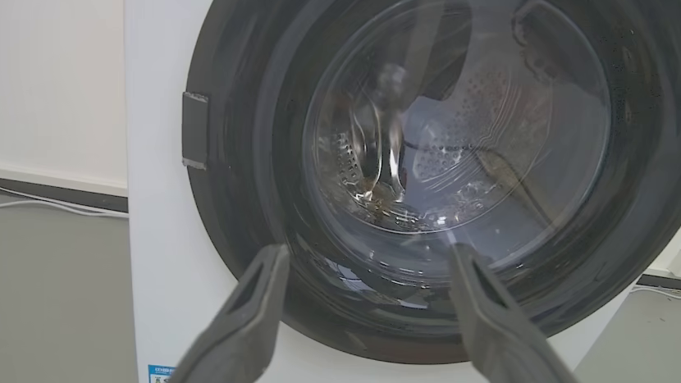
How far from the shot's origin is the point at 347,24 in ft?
1.05

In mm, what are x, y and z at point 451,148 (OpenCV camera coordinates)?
(116, -44, 412)

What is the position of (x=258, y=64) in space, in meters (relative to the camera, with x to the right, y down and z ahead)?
(-0.064, -0.099, 0.320)

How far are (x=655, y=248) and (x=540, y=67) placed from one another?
0.23 meters

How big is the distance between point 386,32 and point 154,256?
12.34 inches

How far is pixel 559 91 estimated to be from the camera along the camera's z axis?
14.38 inches

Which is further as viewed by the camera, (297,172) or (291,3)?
(297,172)

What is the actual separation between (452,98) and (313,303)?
250 millimetres

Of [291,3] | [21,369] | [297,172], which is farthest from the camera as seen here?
[21,369]

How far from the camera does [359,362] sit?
0.50 meters

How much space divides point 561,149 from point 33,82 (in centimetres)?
106.2

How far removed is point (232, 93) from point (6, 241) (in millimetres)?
829

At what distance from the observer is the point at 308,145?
374 mm

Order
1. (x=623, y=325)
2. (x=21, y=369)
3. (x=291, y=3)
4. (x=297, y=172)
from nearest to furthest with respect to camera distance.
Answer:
(x=291, y=3) → (x=297, y=172) → (x=21, y=369) → (x=623, y=325)

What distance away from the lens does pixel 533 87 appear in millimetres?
375

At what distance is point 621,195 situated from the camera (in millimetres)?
375

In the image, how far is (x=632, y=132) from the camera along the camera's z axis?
1.141ft

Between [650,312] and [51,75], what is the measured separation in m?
1.55

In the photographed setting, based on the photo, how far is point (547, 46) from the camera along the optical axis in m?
0.34

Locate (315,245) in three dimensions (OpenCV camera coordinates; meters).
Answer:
(-0.025, 0.055, 0.403)

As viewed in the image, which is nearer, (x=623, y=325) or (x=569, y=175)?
(x=569, y=175)

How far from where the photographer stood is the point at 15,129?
96.9 centimetres
